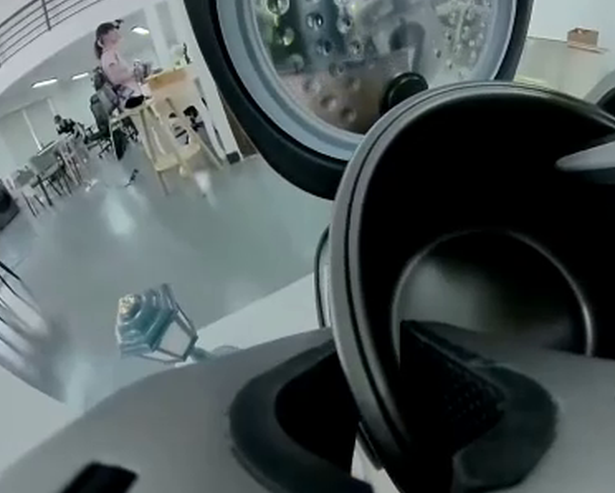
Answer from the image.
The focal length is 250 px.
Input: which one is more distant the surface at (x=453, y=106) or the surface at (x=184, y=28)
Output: Out of the surface at (x=453, y=106) and the surface at (x=184, y=28), the one further from the camera is the surface at (x=184, y=28).
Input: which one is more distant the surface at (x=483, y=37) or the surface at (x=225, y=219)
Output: Out of the surface at (x=483, y=37) and the surface at (x=225, y=219), the one further from the camera is the surface at (x=225, y=219).
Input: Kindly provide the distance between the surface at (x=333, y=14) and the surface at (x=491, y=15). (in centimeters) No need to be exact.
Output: The Euclidean distance from the surface at (x=333, y=14) to the surface at (x=491, y=15) measures 14 cm.
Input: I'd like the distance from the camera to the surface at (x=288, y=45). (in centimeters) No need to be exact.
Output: The estimated depth of the surface at (x=288, y=45) from the camera is 12 cm.
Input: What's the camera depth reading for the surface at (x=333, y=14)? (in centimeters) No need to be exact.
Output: The distance between the lens and the surface at (x=333, y=14) is 11 cm.
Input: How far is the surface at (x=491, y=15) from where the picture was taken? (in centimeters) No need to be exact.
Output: The surface at (x=491, y=15) appears at a camera distance of 11 cm.
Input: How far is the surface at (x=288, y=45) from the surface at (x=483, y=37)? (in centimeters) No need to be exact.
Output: The actual distance between the surface at (x=288, y=45) and the surface at (x=483, y=37) is close to 17 cm.
